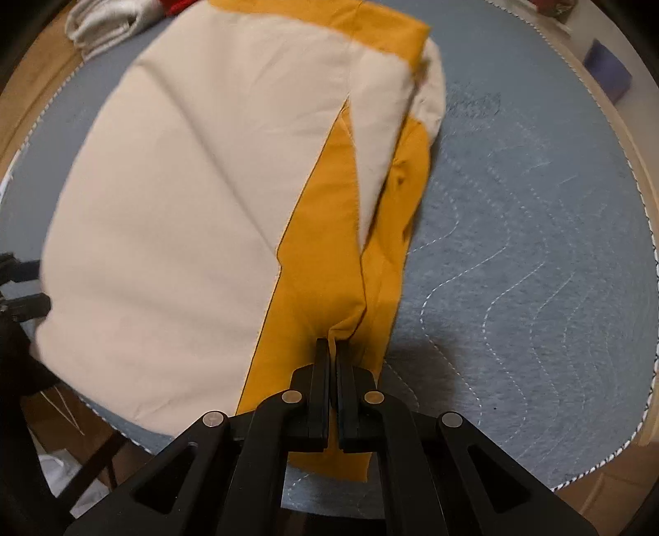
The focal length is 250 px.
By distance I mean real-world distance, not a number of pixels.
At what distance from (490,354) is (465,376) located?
0.062 ft

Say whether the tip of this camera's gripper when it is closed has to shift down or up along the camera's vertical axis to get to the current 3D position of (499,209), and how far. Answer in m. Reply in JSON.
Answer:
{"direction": "up", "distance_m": 0.086}

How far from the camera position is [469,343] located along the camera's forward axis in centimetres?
12.3

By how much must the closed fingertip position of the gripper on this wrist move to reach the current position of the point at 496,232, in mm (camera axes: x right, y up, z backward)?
(109, 68, -14)

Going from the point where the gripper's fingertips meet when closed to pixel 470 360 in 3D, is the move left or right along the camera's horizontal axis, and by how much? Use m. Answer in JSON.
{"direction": "right", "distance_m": 0.075}

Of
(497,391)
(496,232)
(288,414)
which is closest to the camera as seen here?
(288,414)

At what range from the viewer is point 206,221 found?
0.15 metres

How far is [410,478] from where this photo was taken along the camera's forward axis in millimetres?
42

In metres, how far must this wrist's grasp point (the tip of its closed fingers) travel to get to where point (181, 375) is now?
0.10

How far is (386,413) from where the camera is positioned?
0.217 feet

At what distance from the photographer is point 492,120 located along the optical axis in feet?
0.56

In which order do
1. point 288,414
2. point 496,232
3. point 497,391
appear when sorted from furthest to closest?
1. point 496,232
2. point 497,391
3. point 288,414

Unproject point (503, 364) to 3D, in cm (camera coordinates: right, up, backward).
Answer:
(9.7, -4.7, -11.4)

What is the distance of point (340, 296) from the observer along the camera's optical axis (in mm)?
119

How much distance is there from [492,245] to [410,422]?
0.13 m

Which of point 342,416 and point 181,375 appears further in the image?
point 181,375

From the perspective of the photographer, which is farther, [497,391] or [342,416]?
[497,391]

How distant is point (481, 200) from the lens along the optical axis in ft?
0.50

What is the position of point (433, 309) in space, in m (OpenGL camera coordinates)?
(0.057, -0.016, -0.133)

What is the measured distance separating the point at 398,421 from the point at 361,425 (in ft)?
0.04

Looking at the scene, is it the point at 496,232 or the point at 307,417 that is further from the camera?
the point at 496,232

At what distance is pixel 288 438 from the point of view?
0.06 meters

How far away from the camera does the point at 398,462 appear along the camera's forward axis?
47 millimetres

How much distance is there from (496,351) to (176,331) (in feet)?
0.62

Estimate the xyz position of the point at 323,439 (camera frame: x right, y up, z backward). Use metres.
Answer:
(-0.002, -0.045, -0.062)

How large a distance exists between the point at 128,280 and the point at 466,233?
22.8 centimetres

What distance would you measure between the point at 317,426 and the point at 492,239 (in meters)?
0.15
